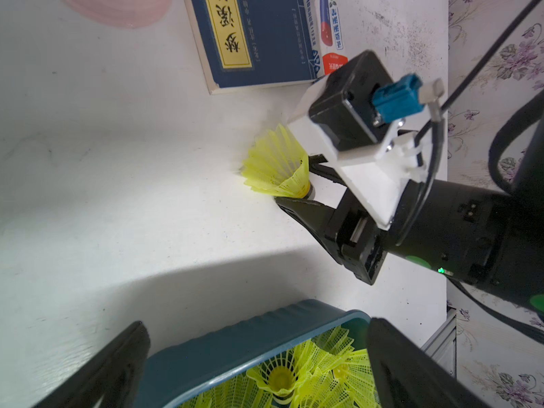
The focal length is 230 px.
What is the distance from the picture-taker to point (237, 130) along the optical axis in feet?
0.67

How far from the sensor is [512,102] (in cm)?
49.4

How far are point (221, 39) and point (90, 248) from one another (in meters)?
0.17

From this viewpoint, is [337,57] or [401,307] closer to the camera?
[337,57]

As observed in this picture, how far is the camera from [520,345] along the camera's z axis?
1.739 ft

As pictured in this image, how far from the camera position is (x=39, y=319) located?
0.13 m

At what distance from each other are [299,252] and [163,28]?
0.737 feet

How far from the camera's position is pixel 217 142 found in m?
0.19

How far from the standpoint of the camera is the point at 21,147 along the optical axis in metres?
0.12

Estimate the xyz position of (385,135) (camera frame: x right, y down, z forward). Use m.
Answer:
(0.055, -0.032, 0.115)

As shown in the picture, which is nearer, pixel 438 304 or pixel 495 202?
pixel 495 202

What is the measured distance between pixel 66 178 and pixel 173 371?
13.2 cm

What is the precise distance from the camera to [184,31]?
6.72 inches

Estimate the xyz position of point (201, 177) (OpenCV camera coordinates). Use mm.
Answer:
(-58, -20, 184)

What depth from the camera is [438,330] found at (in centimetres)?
54.3

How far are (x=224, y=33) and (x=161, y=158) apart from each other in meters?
0.11
